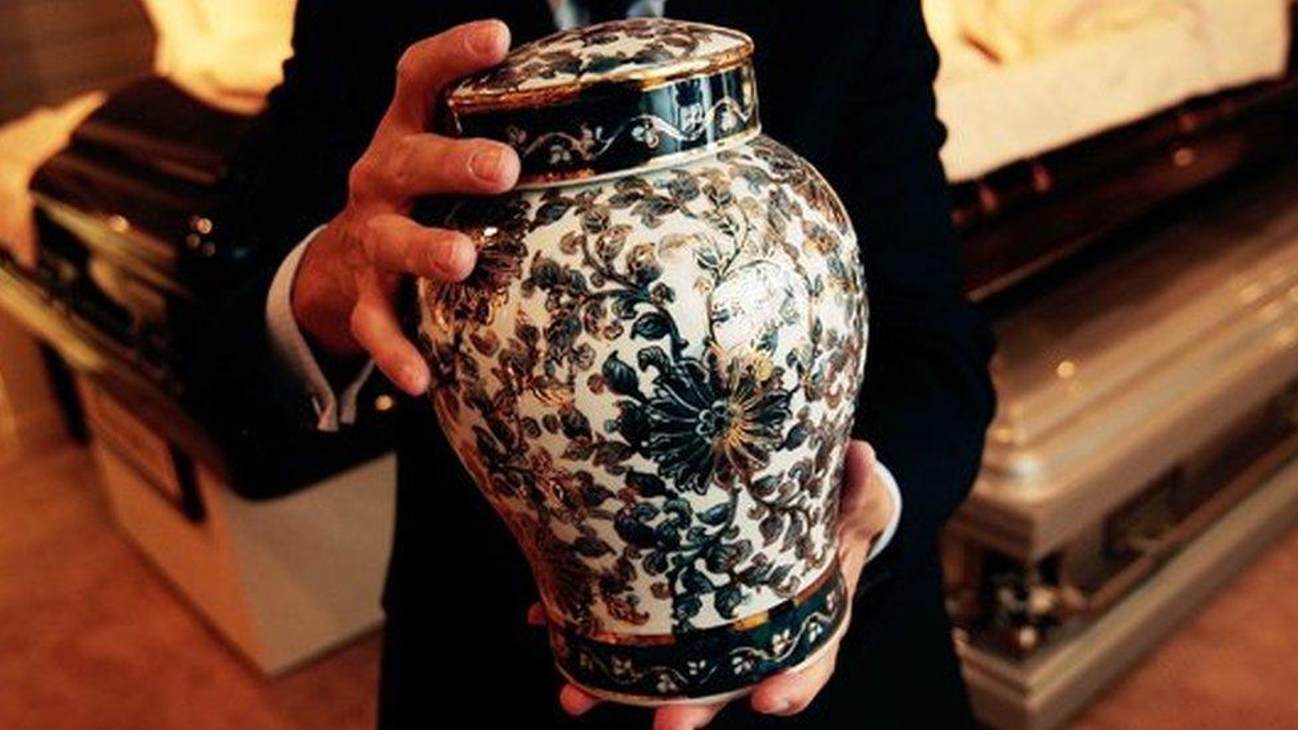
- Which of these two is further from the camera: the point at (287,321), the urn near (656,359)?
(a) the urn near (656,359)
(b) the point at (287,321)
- b
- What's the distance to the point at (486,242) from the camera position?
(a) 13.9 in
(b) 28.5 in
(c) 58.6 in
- b
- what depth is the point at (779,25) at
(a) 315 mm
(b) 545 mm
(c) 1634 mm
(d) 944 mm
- d
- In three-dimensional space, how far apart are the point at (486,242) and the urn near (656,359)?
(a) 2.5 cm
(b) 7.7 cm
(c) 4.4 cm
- b
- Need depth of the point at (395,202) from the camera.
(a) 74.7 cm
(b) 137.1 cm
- a
